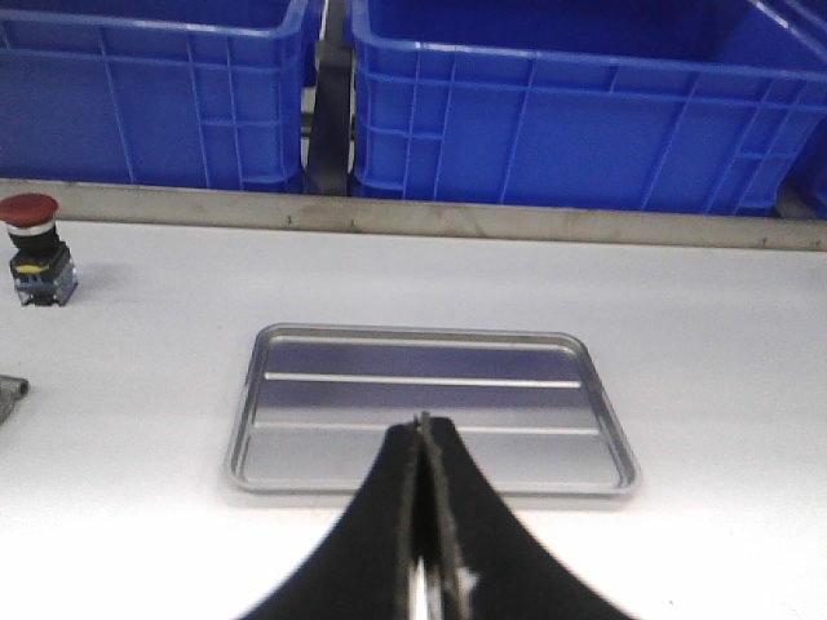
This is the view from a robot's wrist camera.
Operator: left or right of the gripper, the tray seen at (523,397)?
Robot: right
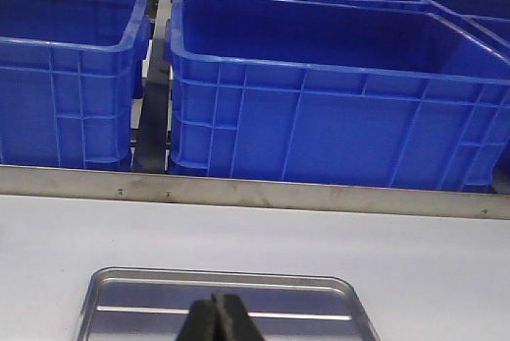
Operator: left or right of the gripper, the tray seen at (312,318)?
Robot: right
